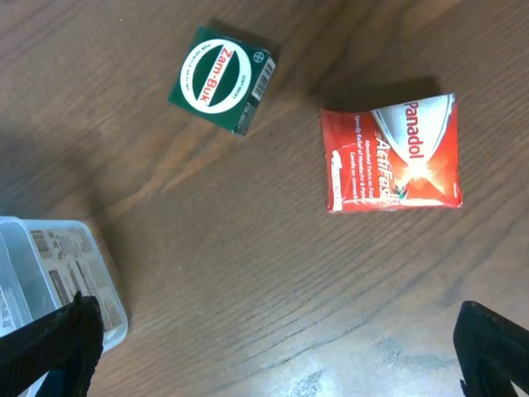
(1) How far forward until the jaws are level with the container at x=30, y=254? Reply in plain English.
Solution: Roughly 4.8 inches ahead of the tips.
(2) How far forward until the jaws are level with the box at x=228, y=66? Reply in plain English.
Solution: Roughly 8.0 inches ahead of the tips.
(3) Must the jaws be moved left so they line up with the box at x=228, y=66?
Solution: yes
(4) To grab the container at x=30, y=254, do I steer left or right? Reply in plain English.
Solution: My answer: left.
(5) Does the robot need to move its hand up or down, as its camera sees things, to point at the box at x=228, y=66? Reply in plain English.
Solution: Looks like up.
